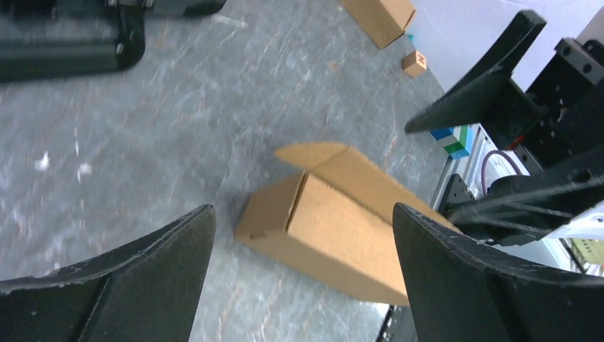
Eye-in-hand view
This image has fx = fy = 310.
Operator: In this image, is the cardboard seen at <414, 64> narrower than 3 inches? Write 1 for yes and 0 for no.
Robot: 1
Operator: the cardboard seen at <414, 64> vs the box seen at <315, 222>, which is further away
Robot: The cardboard is the more distant one.
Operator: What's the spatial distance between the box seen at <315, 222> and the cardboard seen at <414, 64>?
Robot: My estimate is 43 centimetres.
